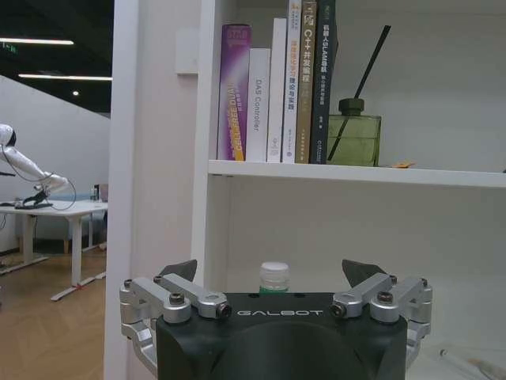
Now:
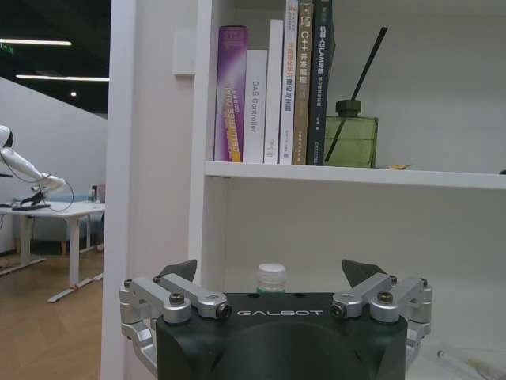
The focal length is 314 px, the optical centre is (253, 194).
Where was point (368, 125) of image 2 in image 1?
[371, 124]
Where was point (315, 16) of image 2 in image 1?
[318, 14]
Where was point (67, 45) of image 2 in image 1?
[69, 44]
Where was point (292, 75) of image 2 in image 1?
[296, 74]
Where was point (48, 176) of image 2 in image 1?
[51, 175]
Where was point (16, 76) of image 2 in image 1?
[19, 75]
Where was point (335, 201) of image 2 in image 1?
[338, 200]
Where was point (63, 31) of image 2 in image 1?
[65, 30]
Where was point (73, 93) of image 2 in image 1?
[76, 93]
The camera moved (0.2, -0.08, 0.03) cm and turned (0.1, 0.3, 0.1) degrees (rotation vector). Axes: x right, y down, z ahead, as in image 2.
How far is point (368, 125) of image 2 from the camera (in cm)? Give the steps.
Same point in image 1: (371, 124)
Lens distortion: small
Without the rotation = (371, 124) rotated by (-0.1, -0.3, -0.1) degrees = (369, 125)
Parallax in x = 369 − 368 = 1 px, too small to triangulate
Depth by eye ≈ 49.7 cm
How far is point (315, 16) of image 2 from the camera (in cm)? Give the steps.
Same point in image 1: (318, 14)
Lens distortion: small
Without the rotation = (318, 14) rotated by (-0.1, -0.3, -0.1) degrees = (316, 15)
Parallax in x = 316 − 315 = 1 px, too small to triangulate
Depth by eye ≈ 44.0 cm
